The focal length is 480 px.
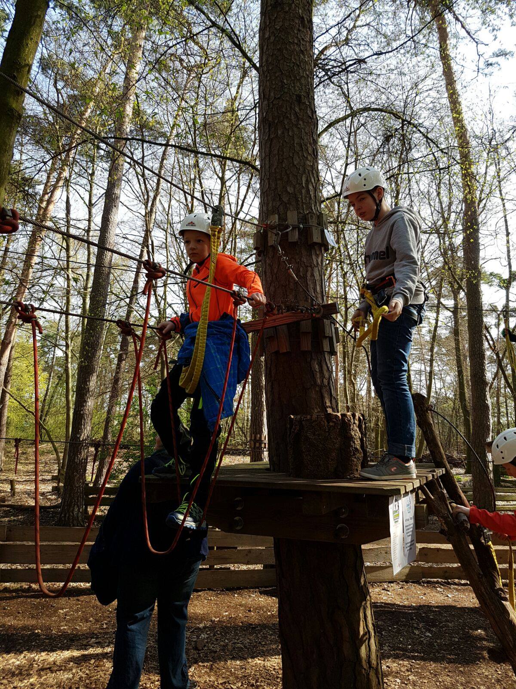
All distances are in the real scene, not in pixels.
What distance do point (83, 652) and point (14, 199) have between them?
23.7 ft

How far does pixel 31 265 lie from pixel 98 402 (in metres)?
8.37

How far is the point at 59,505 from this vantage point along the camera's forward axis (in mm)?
9242

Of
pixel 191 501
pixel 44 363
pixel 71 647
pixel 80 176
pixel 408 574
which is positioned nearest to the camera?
pixel 191 501

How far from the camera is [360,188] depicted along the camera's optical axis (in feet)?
8.74

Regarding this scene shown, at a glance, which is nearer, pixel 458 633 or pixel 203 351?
pixel 203 351

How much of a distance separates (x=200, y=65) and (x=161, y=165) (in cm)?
426

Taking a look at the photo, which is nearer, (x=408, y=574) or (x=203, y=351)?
(x=203, y=351)

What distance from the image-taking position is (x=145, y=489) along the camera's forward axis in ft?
7.16

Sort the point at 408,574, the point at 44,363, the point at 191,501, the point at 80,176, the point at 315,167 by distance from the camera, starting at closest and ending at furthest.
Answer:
the point at 191,501
the point at 315,167
the point at 408,574
the point at 80,176
the point at 44,363

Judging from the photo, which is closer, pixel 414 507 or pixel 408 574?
pixel 414 507

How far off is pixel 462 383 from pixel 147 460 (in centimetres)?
1259

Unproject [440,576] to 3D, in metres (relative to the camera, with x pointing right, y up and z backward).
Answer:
(2.18, -2.77, -5.74)

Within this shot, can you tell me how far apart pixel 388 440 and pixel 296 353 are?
76 centimetres

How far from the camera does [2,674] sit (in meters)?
3.75

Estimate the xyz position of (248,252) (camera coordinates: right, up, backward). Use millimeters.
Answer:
(-274, 2614, -13602)

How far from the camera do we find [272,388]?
2914mm

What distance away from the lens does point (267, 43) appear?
3395 mm

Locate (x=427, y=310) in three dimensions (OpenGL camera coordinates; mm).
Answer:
(5155, 1026, -14586)

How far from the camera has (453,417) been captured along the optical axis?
851 inches

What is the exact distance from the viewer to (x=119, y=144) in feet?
26.8

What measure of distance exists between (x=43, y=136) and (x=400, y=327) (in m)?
8.06

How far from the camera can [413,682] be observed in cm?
362
